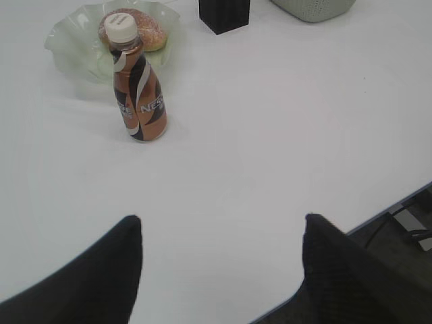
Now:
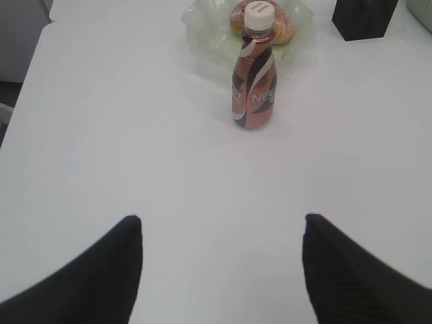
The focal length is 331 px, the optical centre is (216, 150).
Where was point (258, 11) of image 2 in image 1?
[117, 23]
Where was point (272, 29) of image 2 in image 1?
[138, 38]
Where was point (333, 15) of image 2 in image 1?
[199, 12]
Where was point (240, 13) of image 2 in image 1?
[104, 28]
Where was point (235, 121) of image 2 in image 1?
[132, 136]
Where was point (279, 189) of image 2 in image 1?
[193, 190]
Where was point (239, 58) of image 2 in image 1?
[115, 73]
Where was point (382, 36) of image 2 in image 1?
[247, 23]
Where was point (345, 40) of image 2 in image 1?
[216, 33]
